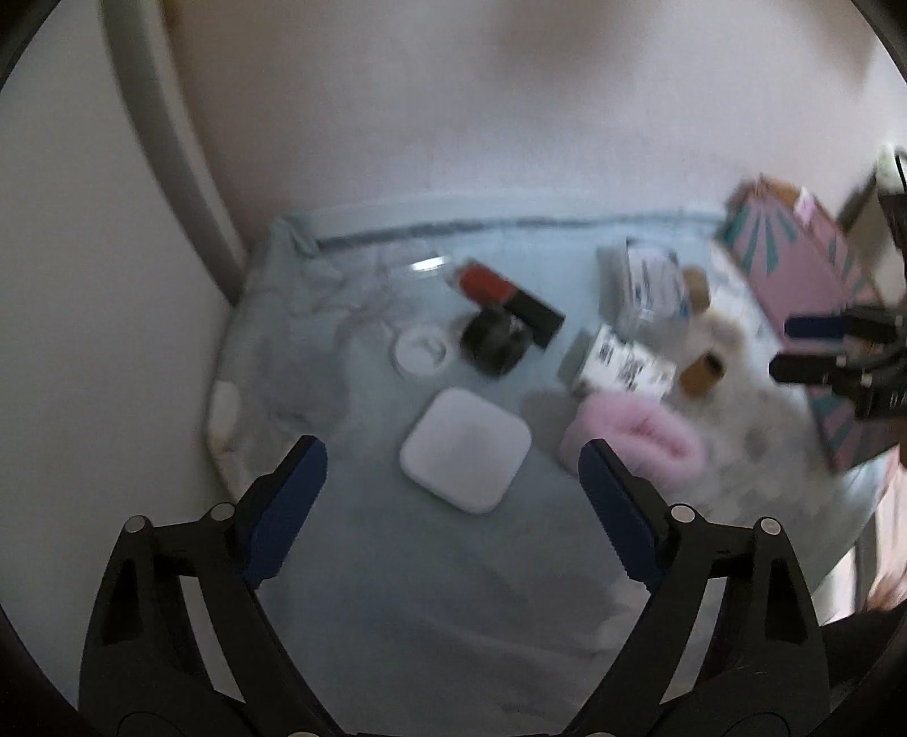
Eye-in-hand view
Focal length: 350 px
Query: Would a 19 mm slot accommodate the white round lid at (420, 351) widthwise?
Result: no
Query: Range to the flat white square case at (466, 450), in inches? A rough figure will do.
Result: The depth is 8 in.
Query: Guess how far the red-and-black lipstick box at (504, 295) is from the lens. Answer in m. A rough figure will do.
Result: Around 0.26 m.
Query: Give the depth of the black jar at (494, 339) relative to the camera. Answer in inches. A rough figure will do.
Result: That's 9 in.
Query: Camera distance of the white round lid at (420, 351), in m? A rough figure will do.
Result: Around 0.25 m.
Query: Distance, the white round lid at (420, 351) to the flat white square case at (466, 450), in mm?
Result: It comes to 80 mm.
